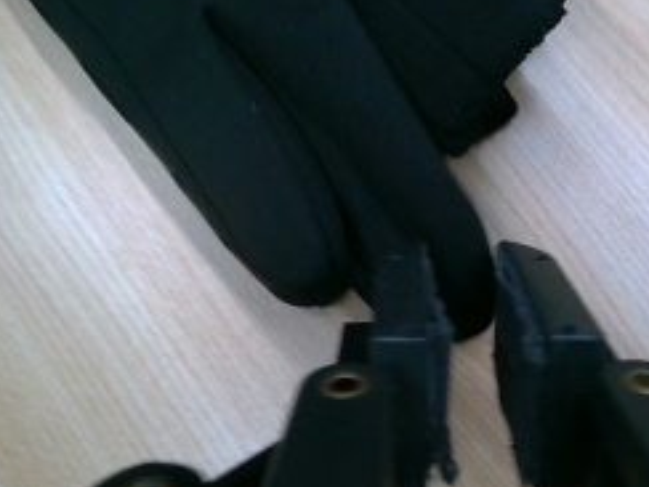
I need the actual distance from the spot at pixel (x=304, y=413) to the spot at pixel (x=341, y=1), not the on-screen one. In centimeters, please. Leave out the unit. 10.0
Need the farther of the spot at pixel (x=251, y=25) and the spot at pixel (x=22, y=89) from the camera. spot at pixel (x=22, y=89)
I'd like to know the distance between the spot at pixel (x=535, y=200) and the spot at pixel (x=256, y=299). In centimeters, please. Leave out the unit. 7.0
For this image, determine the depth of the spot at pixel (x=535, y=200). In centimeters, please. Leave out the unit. 13.3
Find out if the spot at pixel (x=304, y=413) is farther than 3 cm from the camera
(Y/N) Y.
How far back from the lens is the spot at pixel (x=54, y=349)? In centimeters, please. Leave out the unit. 14.4
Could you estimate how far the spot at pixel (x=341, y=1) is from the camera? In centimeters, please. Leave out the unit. 13.2
